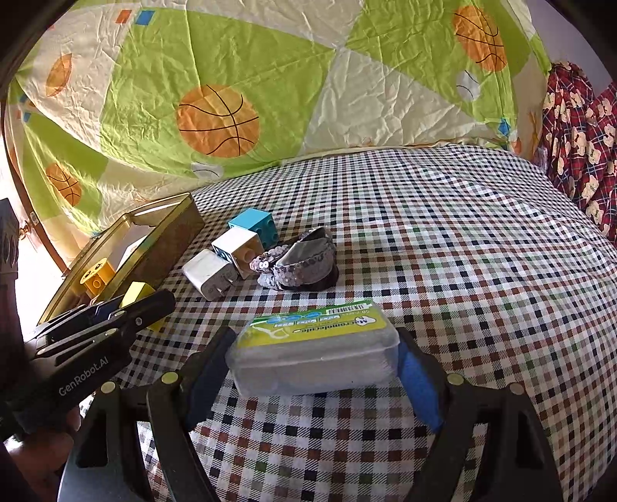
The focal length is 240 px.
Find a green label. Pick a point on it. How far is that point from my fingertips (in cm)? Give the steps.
Where the fingertips would meet: at (313, 331), depth ≈ 12.9 cm
Green label: at (321, 324), depth ≈ 11.0 cm
Ahead = object depth − fingertip depth = 11.0 − 12.9 = -1.9 cm
Right of the fingertips ≈ 0.4 cm
Down from the fingertips ≈ -0.9 cm
Distance = √(ahead² + right² + down²) = √((-1.9)² + 0.4² + (-0.9)²) = 2.1 cm
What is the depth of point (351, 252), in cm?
20.7
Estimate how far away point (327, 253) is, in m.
0.17
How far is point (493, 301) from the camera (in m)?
0.14
